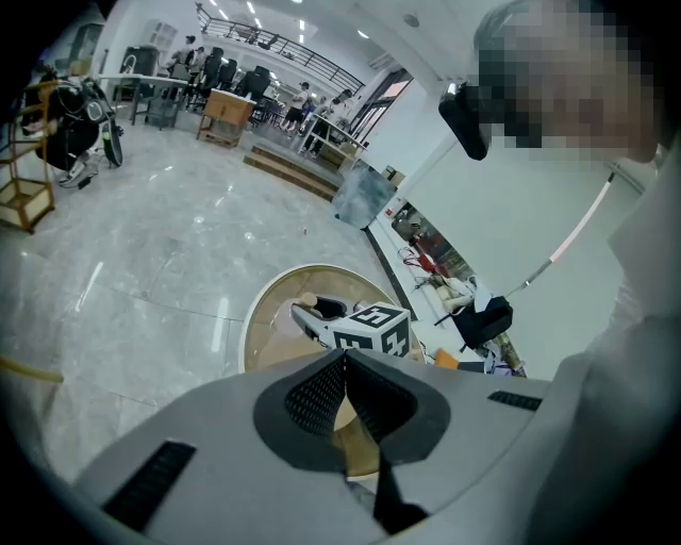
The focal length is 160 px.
**Question:** From the camera, how far is the table at x=266, y=319?
a. 73.5 cm
b. 34.5 cm
c. 333.2 cm
d. 156.5 cm
**Answer:** b

**Question:** Camera-to-surface at x=434, y=208 range?
a. 168.6 cm
b. 87.8 cm
**Answer:** a

**Question:** How far off is the surface at x=269, y=275 from whoever took this picture?
a. 51.0 cm
b. 92.2 cm
**Answer:** b

**Question:** Range to the surface at x=232, y=336?
a. 30.0 cm
b. 59.1 cm
c. 15.2 cm
**Answer:** b

